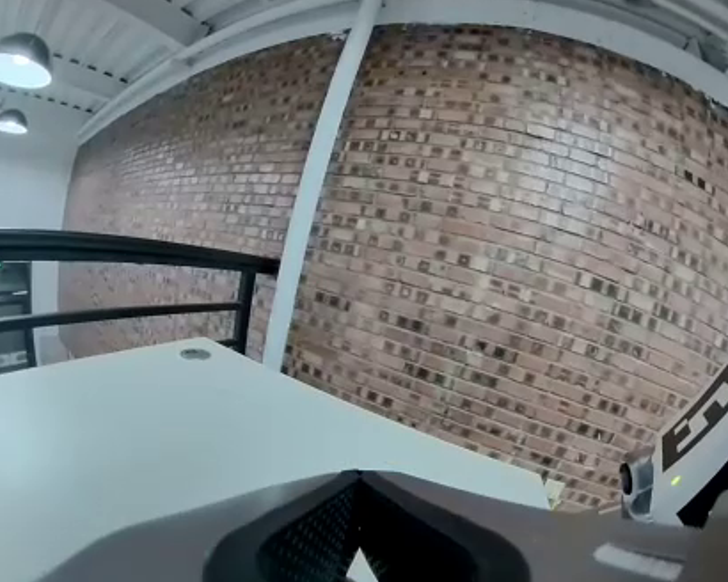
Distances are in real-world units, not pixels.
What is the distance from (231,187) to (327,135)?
2.424 feet

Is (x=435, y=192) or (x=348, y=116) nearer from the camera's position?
(x=435, y=192)

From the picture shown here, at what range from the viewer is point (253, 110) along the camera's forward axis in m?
1.464

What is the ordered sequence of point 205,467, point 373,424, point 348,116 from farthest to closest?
point 348,116, point 373,424, point 205,467

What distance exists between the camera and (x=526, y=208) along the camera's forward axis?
0.952 m

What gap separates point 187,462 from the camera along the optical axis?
0.227 metres

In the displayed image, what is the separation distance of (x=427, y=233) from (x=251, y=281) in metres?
0.782

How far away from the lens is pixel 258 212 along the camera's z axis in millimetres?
1403

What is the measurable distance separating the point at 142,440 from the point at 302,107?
5.264 ft

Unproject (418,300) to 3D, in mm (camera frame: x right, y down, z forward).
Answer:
(220, 37, 1084)

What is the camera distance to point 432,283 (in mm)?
1068

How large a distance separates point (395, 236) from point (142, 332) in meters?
2.191

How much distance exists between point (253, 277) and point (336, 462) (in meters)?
1.017

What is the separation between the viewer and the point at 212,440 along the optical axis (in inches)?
10.82

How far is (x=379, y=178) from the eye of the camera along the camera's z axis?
46.00 inches

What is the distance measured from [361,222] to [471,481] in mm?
1061

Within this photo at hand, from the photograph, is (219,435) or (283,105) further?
(283,105)

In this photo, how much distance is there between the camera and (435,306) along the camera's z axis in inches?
41.67

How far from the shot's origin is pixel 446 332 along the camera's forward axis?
103.7cm

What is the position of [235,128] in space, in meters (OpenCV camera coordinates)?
(-0.781, -1.042, 1.511)

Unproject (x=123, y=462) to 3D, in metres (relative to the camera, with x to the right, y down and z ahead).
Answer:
(-0.262, 0.171, 0.189)

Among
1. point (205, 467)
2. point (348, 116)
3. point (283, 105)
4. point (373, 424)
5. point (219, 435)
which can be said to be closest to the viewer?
point (205, 467)

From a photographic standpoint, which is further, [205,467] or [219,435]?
[219,435]
